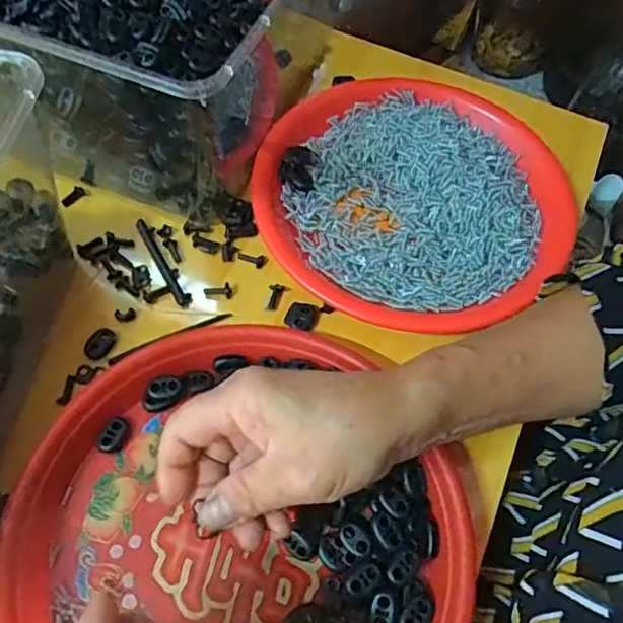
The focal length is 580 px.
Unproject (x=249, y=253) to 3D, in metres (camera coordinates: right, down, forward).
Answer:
(-0.045, -0.042, 0.416)

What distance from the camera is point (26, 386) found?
360mm

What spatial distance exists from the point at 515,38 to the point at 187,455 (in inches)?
48.96

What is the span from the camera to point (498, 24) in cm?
119.3

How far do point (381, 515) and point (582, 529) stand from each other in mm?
110

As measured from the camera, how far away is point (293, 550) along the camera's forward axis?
31.0cm

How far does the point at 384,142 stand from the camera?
0.446 m

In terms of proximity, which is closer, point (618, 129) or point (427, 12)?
point (618, 129)

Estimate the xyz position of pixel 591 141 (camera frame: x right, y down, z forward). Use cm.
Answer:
(25.4, -15.5, 52.4)

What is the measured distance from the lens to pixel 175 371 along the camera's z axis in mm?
353

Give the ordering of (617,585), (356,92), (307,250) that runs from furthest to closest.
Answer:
(356,92)
(307,250)
(617,585)

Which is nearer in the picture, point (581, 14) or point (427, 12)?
point (581, 14)

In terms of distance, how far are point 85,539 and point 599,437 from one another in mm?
312

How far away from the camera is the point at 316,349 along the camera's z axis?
1.162 feet

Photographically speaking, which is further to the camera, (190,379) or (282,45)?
(282,45)

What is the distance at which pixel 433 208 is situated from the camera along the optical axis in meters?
0.421

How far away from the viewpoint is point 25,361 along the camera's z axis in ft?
1.199

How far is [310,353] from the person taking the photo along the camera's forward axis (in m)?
0.355

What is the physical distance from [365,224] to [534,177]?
14.3 cm

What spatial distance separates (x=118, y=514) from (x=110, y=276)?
15.9 centimetres

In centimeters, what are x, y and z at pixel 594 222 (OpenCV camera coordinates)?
(50.4, -15.8, 102.8)

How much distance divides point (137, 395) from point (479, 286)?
0.234 metres

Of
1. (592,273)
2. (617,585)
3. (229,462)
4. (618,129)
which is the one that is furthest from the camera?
(618,129)
